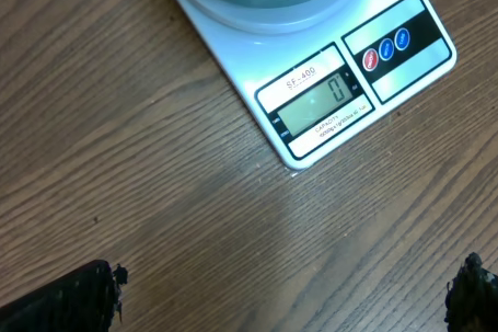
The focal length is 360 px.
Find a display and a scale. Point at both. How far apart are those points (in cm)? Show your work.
Display: at (309, 109), depth: about 24.4 cm
Scale: at (326, 59), depth: about 24.6 cm
Difference in the image plane: about 3.6 cm
Depth difference = 24.6 - 24.4 = 0.2 cm
Distance = sqrt(difference in the image plane^2 + depth difference^2) = sqrt(3.6^2 + 0.2^2) = 3.6 cm
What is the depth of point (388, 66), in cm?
25.3
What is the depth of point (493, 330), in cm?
8.1
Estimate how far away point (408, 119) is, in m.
0.269
